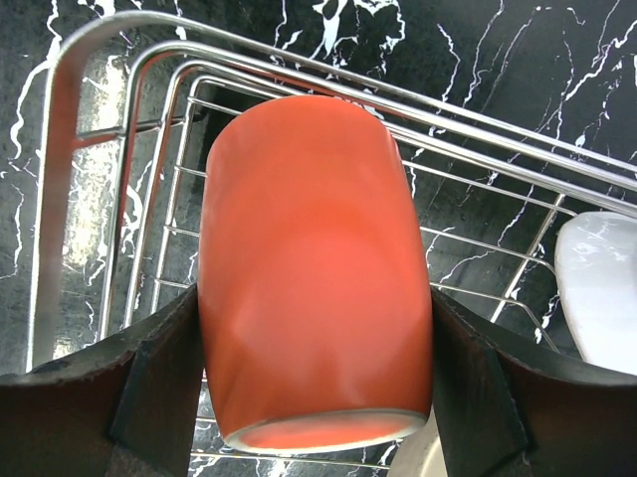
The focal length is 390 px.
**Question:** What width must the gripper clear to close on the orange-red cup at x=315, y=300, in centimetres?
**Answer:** approximately 7.0 cm

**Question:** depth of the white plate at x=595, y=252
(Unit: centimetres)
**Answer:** approximately 17.1 cm

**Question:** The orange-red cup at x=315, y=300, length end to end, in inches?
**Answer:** approximately 4.5 in

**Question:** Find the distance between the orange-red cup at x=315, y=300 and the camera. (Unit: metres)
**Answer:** approximately 0.098 m

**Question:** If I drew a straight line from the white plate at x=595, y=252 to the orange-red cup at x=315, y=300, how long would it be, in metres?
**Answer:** approximately 0.144 m

